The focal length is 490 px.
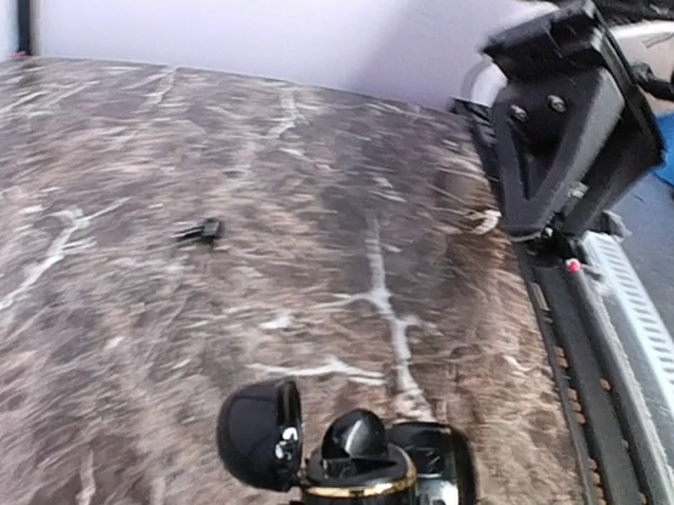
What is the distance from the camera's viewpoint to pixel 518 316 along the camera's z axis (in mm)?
319

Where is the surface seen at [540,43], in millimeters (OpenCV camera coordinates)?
(90, -94, 194)

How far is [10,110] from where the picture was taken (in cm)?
46.1

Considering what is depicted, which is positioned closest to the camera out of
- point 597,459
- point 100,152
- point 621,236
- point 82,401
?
point 82,401

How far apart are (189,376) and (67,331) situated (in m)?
0.078

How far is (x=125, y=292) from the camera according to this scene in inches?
10.90

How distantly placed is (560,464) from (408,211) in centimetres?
24.2

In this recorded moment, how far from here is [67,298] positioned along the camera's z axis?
263 millimetres

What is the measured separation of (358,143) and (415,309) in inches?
9.72

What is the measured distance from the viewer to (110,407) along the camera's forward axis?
213mm

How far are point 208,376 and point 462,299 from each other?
17.6 centimetres

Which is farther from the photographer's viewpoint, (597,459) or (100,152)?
(100,152)

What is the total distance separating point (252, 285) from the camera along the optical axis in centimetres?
30.2

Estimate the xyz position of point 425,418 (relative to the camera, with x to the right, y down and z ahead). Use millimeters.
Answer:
(46, 86, 241)

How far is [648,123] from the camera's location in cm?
19.9

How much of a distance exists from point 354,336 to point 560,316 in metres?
0.159

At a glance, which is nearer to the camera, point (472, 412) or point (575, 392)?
point (472, 412)

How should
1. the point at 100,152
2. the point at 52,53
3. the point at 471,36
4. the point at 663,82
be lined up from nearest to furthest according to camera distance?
the point at 663,82, the point at 100,152, the point at 471,36, the point at 52,53

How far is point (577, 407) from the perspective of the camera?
0.263 meters

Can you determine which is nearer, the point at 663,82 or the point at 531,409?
the point at 663,82

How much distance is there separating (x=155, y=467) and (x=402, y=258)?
22.3 cm

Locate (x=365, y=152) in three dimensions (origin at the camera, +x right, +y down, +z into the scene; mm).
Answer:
(29, -101, 491)

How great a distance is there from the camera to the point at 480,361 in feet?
0.918
